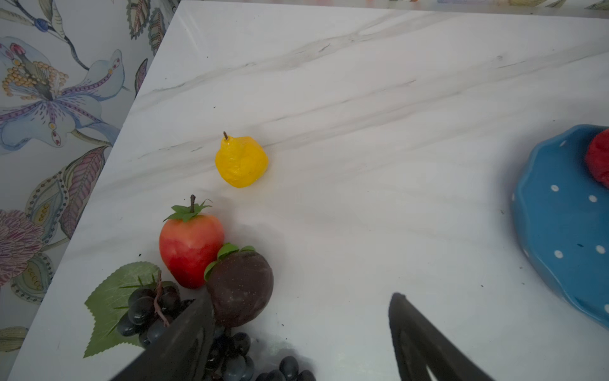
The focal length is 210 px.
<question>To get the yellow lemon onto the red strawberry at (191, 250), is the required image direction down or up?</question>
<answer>down</answer>
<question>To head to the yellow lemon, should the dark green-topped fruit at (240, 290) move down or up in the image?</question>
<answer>up</answer>
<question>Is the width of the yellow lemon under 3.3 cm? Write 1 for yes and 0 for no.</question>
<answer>0</answer>
